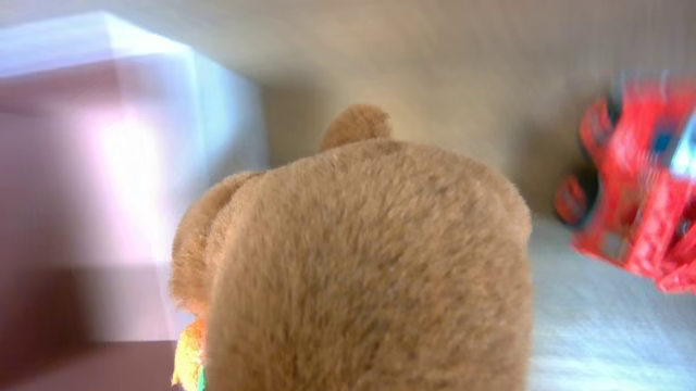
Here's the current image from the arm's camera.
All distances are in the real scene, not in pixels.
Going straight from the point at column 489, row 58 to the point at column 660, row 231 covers 14.0cm.
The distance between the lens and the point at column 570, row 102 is 23.1cm.
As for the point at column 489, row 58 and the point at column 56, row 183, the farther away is the point at column 56, row 183.
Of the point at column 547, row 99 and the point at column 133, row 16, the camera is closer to the point at column 547, row 99.
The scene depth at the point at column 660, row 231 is 16.7cm.
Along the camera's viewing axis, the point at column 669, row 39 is 22.0cm out.
